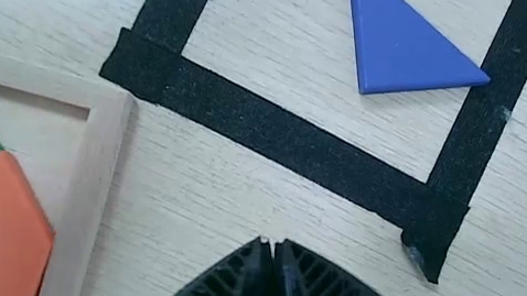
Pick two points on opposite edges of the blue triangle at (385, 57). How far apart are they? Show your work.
Real span: about 3.3 cm
Edge pixels: (358, 87), (422, 17)
Span in pixels = sqrt((422 - 358)^2 + (87 - 17)^2) = 95 px
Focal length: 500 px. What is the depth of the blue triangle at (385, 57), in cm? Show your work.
Distance = focal length * real span / span in pixels = 500 * 3.3 / 95 = 17.4 cm
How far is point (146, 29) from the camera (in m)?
0.175
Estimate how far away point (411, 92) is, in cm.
18.5
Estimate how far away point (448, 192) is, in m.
0.187
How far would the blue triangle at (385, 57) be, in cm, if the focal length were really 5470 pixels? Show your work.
Distance = focal length * real span / span in pixels = 5470 * 3.3 / 95 = 190.0 cm
